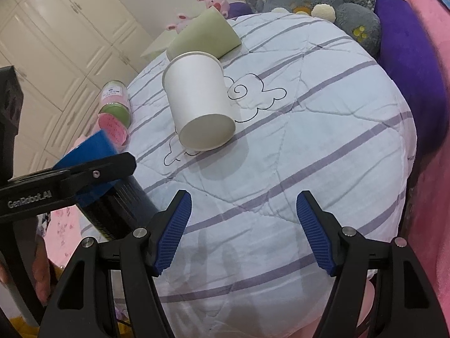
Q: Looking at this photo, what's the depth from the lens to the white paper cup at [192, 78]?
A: The depth is 6.7 in.
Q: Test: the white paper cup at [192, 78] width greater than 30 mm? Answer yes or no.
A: yes
